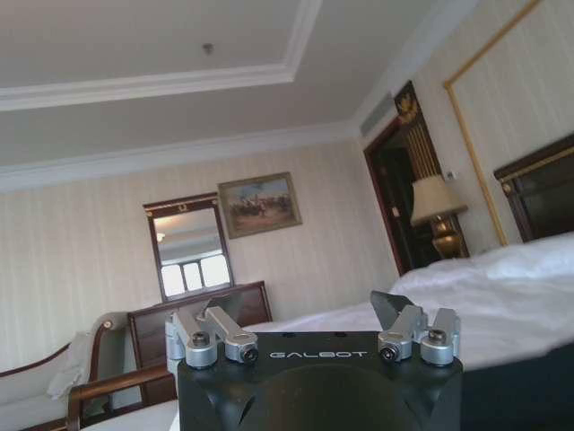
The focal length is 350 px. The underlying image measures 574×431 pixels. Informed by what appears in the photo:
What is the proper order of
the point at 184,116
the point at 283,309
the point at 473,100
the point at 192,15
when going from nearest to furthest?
1. the point at 192,15
2. the point at 473,100
3. the point at 184,116
4. the point at 283,309

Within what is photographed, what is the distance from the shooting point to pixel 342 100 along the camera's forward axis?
365.2 cm

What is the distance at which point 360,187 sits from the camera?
13.396 feet

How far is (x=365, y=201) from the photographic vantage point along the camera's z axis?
13.288 ft

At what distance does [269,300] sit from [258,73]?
2.131 meters

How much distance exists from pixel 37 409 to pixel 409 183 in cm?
382.9

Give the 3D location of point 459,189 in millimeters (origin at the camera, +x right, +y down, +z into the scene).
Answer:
(1349, -252, 2789)

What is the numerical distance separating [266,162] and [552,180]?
261.4 centimetres

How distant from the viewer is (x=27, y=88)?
8.280 feet

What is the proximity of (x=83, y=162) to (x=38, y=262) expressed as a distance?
102.3 centimetres

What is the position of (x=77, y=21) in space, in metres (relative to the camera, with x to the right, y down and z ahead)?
(-1.247, -1.172, 2.067)

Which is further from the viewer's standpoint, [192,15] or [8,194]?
[8,194]

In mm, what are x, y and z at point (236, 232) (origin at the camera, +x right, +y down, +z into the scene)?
(-543, 116, 3656)

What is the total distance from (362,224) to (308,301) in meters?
1.050

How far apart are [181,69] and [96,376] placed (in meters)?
2.357

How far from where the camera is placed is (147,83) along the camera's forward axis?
2745mm

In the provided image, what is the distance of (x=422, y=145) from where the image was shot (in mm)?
3077

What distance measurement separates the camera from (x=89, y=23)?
2102mm

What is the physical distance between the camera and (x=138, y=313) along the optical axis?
2.867m

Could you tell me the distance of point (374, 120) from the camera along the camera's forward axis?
379.9 cm

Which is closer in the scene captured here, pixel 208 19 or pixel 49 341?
pixel 208 19

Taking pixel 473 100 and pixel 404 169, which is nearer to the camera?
pixel 473 100

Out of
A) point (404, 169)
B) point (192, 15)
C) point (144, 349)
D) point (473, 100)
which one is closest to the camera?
point (192, 15)
